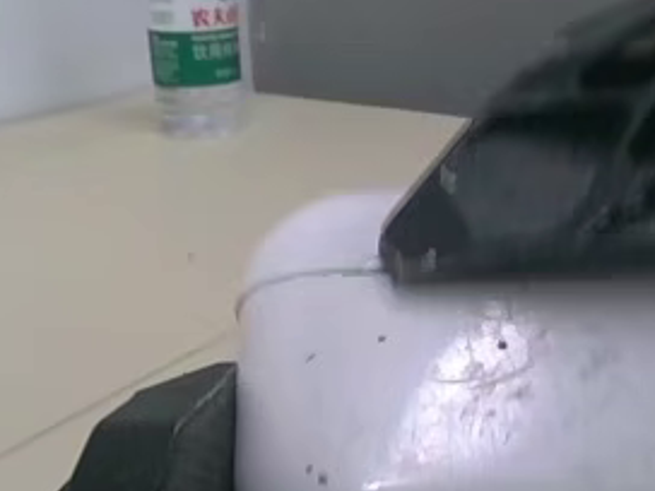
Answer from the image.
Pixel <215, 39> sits 666 mm from the camera.
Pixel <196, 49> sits 663 mm from the camera.
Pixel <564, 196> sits 86 mm from the camera.
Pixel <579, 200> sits 85 mm from the camera.
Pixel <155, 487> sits 71 mm from the camera.
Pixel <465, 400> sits 84 mm from the camera.
